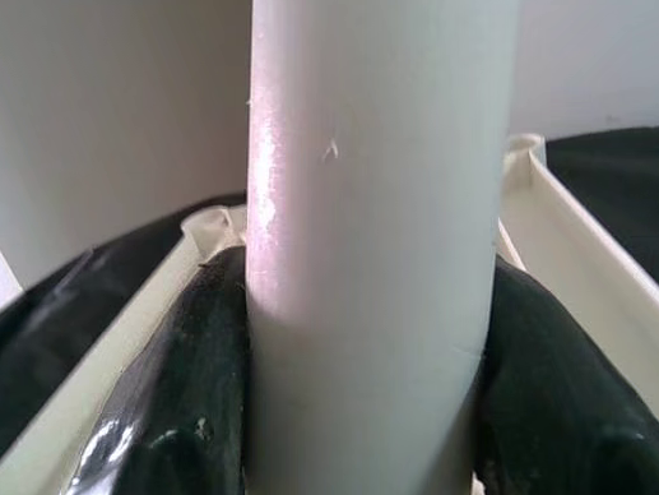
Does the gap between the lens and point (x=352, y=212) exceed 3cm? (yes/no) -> Yes
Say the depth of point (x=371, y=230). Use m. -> Approximately 0.062m
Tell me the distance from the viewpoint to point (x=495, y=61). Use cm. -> Approximately 6.2cm
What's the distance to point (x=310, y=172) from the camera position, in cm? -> Approximately 6.3cm
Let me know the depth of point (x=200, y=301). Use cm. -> Approximately 7.2cm
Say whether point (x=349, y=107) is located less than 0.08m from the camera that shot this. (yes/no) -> Yes
